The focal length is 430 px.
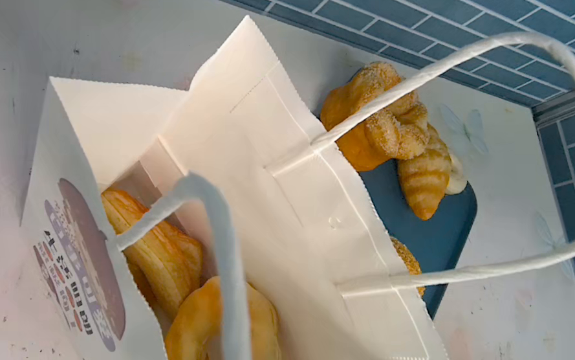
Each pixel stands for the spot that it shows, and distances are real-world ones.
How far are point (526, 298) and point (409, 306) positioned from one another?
0.643m

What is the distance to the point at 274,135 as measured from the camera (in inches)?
8.30

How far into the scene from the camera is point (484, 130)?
83.5 cm

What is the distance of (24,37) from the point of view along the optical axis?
0.419m

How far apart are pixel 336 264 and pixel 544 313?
69.0 centimetres

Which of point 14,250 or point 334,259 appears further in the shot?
point 14,250

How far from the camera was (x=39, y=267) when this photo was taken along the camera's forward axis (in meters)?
0.371

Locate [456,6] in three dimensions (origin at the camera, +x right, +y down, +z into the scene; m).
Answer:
(0.246, -0.242, 0.665)

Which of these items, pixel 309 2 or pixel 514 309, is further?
pixel 514 309

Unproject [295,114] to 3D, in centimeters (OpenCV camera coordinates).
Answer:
(0.2, -2.8, 20.3)

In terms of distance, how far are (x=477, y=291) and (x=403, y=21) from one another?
39.0cm

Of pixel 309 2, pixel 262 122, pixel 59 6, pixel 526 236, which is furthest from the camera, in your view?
pixel 526 236

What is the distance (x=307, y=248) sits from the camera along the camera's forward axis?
23.1 centimetres

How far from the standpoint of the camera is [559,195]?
91.5 cm

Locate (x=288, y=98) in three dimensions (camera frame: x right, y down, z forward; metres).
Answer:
(-0.001, -0.035, 0.200)

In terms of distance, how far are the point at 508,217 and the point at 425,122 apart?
0.332 meters

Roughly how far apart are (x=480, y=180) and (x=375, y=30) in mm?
297

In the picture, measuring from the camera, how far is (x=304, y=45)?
0.639 metres

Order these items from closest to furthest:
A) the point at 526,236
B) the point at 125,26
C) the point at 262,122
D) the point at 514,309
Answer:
the point at 262,122 → the point at 125,26 → the point at 514,309 → the point at 526,236

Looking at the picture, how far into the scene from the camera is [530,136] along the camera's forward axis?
0.905m

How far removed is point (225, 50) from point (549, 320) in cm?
77.4

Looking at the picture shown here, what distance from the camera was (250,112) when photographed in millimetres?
211

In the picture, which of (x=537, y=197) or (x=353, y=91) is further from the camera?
(x=537, y=197)
